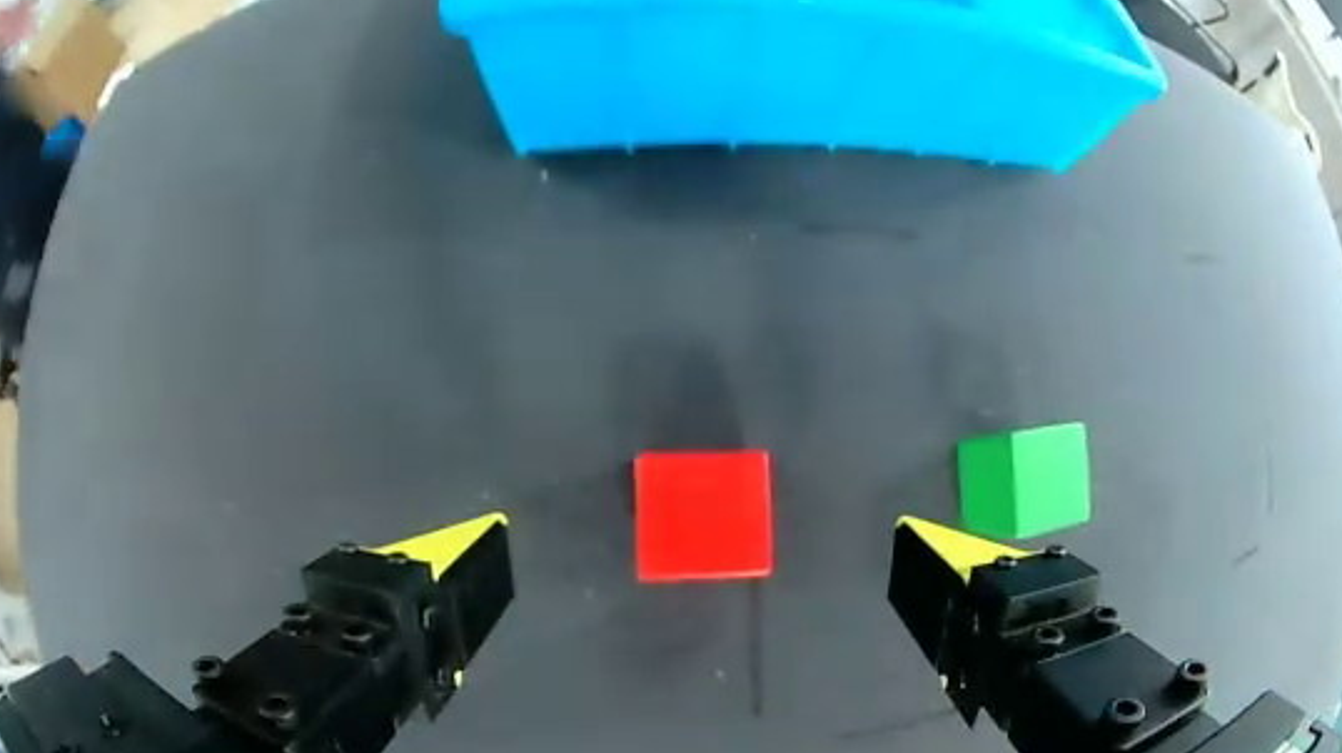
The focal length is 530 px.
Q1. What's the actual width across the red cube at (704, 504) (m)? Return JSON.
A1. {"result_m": 0.030}

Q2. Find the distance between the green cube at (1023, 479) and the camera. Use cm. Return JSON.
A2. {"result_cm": 11.7}

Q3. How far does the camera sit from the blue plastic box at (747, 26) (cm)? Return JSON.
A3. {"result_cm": 11.4}

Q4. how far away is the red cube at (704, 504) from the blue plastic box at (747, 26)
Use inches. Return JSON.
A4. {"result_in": 4.5}

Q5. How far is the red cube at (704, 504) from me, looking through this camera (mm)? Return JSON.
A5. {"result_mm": 113}

